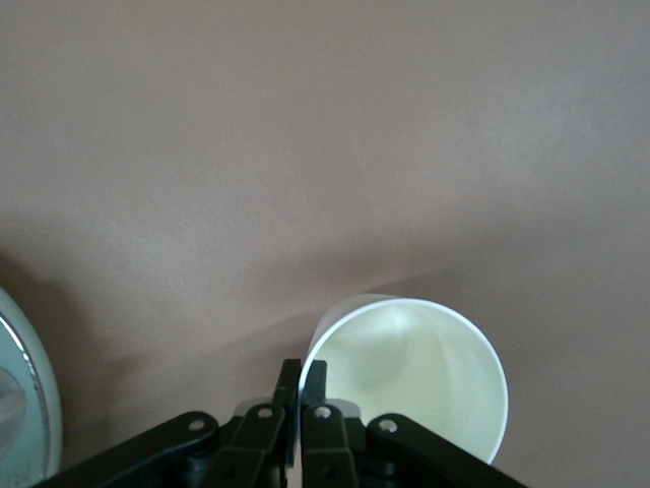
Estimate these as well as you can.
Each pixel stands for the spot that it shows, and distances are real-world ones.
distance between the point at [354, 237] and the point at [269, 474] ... 178 millimetres
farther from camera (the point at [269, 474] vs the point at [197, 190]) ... the point at [197, 190]
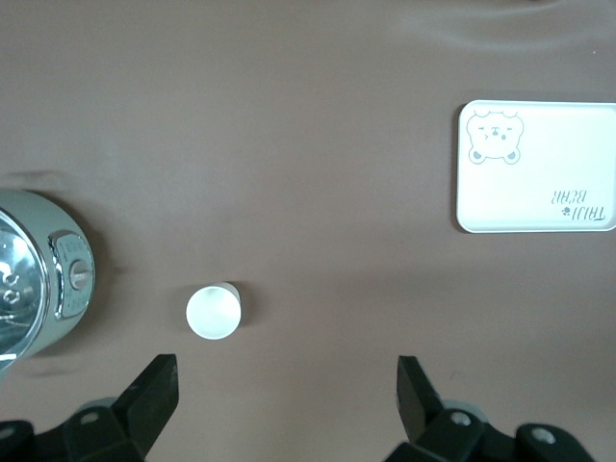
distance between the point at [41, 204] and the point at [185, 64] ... 295 millimetres
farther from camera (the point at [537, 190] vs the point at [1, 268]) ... the point at [537, 190]
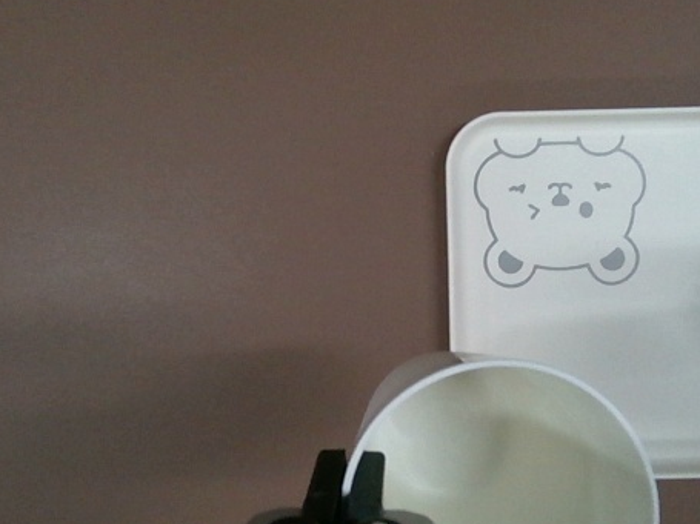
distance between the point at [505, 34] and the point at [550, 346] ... 192 millimetres
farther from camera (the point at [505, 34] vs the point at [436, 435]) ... the point at [505, 34]
